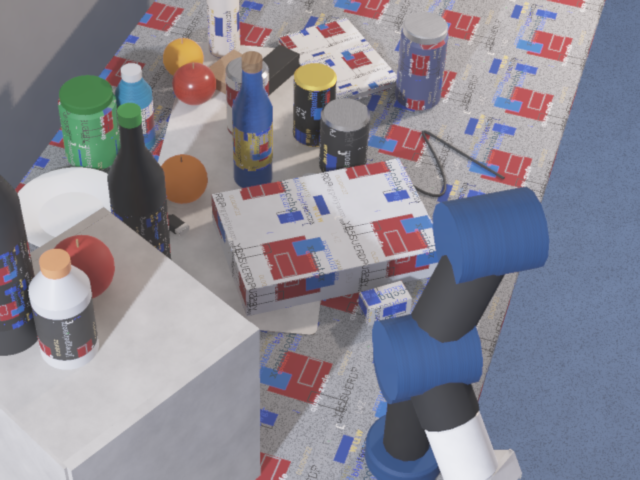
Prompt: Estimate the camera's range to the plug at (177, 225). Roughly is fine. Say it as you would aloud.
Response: one hundred eighty-seven centimetres

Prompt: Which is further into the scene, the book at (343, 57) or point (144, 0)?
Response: point (144, 0)

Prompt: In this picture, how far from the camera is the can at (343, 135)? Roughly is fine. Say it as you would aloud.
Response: one hundred eighty-nine centimetres

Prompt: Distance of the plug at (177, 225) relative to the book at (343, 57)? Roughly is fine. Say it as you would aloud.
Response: forty-eight centimetres

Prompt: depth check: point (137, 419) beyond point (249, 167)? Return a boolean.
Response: false

